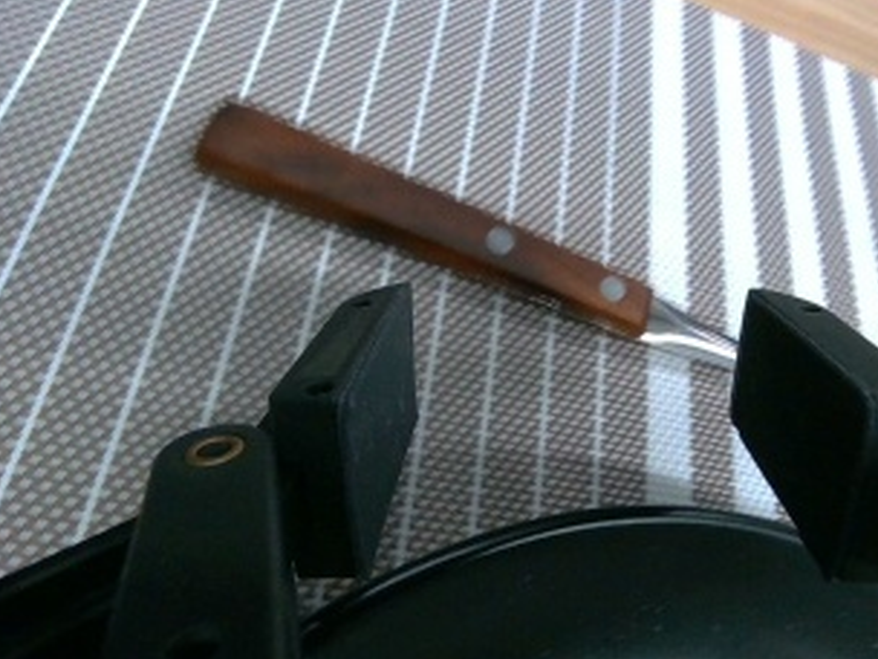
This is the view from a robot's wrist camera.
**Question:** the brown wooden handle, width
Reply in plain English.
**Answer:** Somewhere near 14 millimetres.

